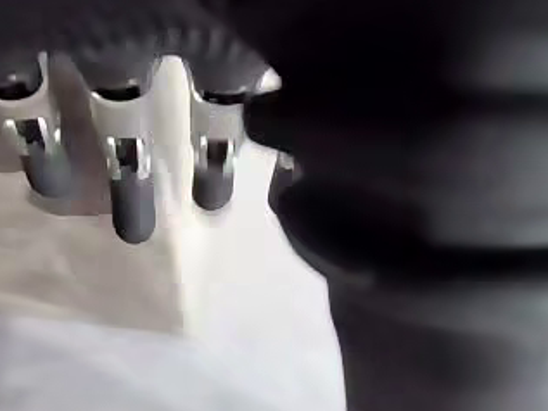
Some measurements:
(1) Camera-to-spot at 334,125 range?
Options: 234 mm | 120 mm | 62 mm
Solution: 62 mm
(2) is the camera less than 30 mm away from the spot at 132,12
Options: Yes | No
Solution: No
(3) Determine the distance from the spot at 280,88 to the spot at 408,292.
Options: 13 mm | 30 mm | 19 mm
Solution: 30 mm
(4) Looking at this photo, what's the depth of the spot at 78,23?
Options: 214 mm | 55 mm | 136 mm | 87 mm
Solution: 87 mm
